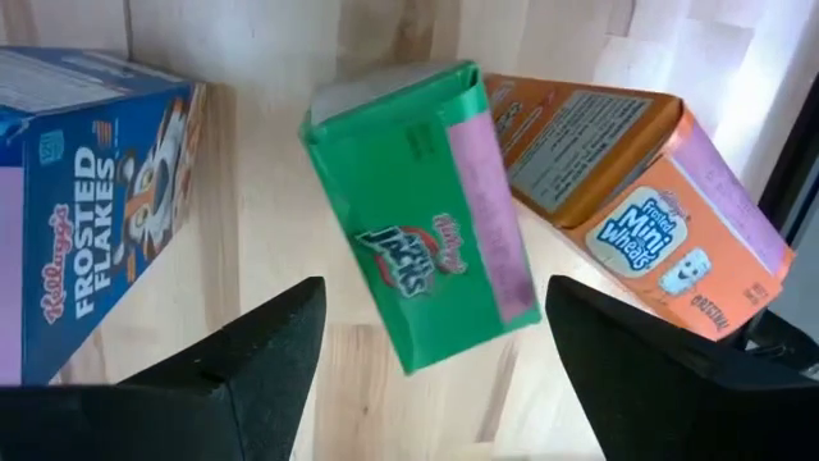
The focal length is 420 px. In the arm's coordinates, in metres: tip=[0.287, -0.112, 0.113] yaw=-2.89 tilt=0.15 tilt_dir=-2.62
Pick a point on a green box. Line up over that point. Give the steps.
Green box: at (422, 218)
Spot straight below the gripper: (447, 301)
Error right in the image ≈ -0.007 m
Error up in the image ≈ 0.022 m
Image right, in the arm's axes = (cos(yaw), sin(yaw)) = (cos(-2.89), sin(-2.89)) = (-0.969, -0.249)
Image up, in the arm's axes = (-sin(yaw), cos(yaw)) = (0.249, -0.969)
Move = error right * image right + error up * image up = -0.007 * (-0.969, -0.249) + 0.022 * (0.249, -0.969) = (0.012, -0.020) m
Goal = tip + move = (0.287, -0.112) + (0.012, -0.020) = (0.299, -0.132) m
Length of the move = sqrt(0.012^2 + (-0.020)^2) = 0.023 m
Lined up before moving (within 0.02 m)? 0.023 >= 0.02, so no
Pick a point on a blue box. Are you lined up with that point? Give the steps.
Blue box: at (90, 218)
Spot straight below the gripper: (447, 301)
Error right in the image ≈ -0.090 m
Error up in the image ≈ 0.020 m
Image right, in the arm's axes = (cos(yaw), sin(yaw)) = (cos(-2.89), sin(-2.89)) = (-0.969, -0.249)
Image up, in the arm's axes = (-sin(yaw), cos(yaw)) = (0.249, -0.969)
Move = error right * image right + error up * image up = -0.090 * (-0.969, -0.249) + 0.020 * (0.249, -0.969) = (0.092, 0.003) m
Goal = tip + move = (0.287, -0.112) + (0.092, 0.003) = (0.379, -0.109) m
Length of the move = sqrt(0.092^2 + 0.003^2) = 0.092 m
Lined up (within 0.02 m)? 0.092 >= 0.02, so no
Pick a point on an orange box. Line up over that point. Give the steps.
Orange box: at (640, 181)
Spot straight below the gripper: (447, 301)
Error right in the image ≈ 0.048 m
Error up in the image ≈ 0.030 m
Image right, in the arm's axes = (cos(yaw), sin(yaw)) = (cos(-2.89), sin(-2.89)) = (-0.969, -0.249)
Image up, in the arm's axes = (-sin(yaw), cos(yaw)) = (0.249, -0.969)
Move = error right * image right + error up * image up = 0.048 * (-0.969, -0.249) + 0.030 * (0.249, -0.969) = (-0.039, -0.041) m
Goal = tip + move = (0.287, -0.112) + (-0.039, -0.041) = (0.248, -0.153) m
Length of the move = sqrt((-0.039)^2 + (-0.041)^2) = 0.057 m
Lined up before moving (within 0.02 m)? 0.057 >= 0.02, so no
